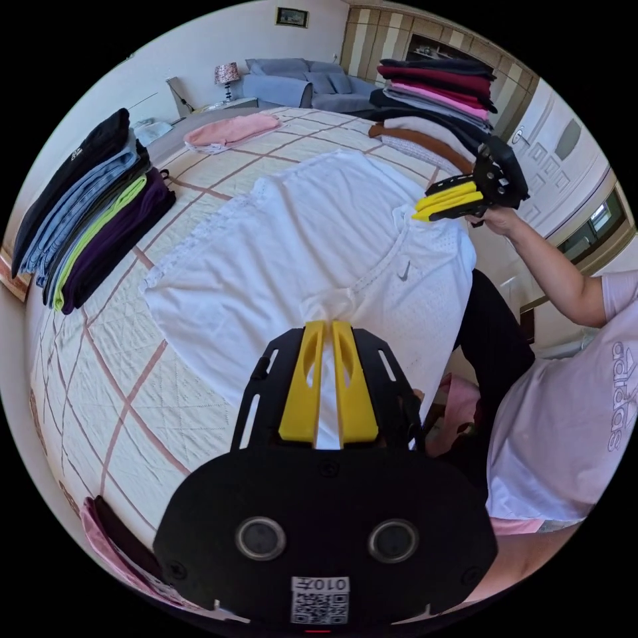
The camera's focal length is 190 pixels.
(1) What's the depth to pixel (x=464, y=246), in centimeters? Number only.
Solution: 28.5
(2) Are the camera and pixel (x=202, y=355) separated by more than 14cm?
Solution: yes
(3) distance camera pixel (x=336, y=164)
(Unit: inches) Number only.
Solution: 12.9
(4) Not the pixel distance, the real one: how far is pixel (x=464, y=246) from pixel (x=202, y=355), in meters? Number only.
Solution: 0.475
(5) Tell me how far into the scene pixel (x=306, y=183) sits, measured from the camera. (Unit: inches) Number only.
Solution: 11.6
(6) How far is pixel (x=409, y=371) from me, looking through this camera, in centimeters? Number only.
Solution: 21.6
